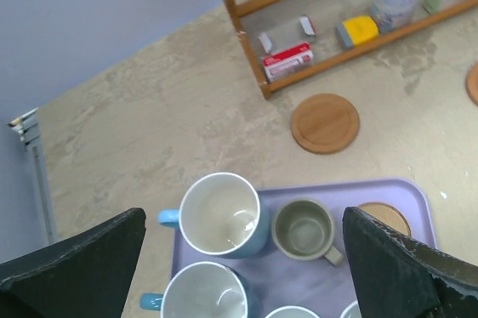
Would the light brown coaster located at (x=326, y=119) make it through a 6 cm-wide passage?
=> No
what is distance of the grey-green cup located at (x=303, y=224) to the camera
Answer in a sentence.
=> I'd say 39 cm.
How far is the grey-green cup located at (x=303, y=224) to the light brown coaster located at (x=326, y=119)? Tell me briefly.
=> Estimated: 15 cm.
